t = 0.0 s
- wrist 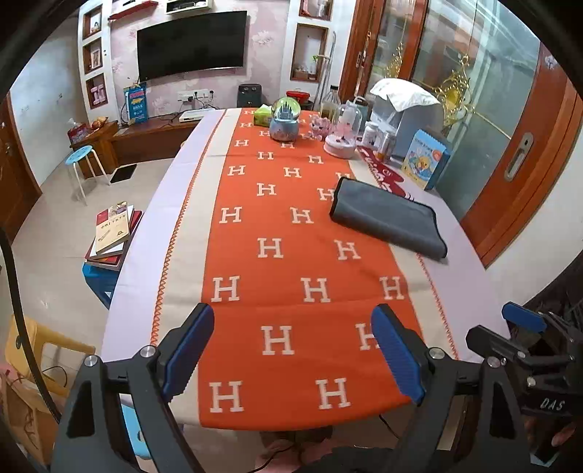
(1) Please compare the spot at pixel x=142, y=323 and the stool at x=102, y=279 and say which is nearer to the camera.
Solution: the spot at pixel x=142, y=323
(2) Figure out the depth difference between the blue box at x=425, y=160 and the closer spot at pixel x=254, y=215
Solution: 13 cm
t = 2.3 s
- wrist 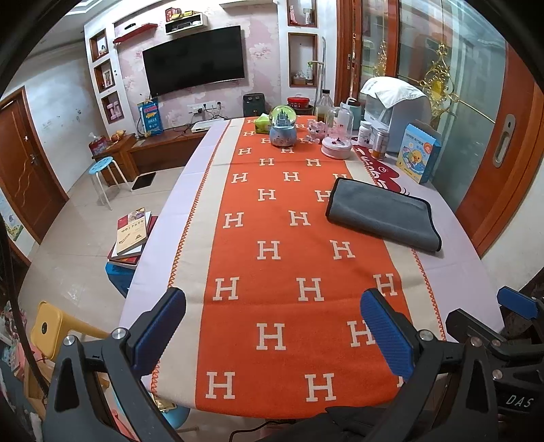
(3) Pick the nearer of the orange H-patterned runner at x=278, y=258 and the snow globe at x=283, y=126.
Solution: the orange H-patterned runner
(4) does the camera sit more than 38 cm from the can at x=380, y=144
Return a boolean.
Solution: true
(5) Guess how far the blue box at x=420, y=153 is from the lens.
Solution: 52 cm
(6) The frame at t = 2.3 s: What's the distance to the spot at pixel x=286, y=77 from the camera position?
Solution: 171 cm
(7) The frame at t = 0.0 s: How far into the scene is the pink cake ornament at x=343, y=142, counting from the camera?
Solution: 66 cm
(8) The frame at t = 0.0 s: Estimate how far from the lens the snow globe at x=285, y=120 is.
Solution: 65 cm
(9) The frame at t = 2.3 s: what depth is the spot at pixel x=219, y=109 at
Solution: 202 cm
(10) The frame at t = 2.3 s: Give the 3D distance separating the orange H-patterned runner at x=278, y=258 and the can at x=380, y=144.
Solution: 56 cm
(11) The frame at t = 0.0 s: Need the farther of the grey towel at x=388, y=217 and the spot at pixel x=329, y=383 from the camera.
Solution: the grey towel at x=388, y=217
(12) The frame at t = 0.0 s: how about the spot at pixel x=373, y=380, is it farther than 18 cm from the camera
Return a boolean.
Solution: true
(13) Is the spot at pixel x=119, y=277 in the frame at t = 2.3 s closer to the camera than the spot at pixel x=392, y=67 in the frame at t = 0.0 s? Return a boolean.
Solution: true
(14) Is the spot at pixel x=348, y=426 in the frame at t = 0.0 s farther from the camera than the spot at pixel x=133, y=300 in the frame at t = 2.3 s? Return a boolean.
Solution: true
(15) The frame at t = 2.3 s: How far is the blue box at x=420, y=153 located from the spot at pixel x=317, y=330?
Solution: 62 cm
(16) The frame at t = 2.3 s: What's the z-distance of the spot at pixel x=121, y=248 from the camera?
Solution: 67 cm
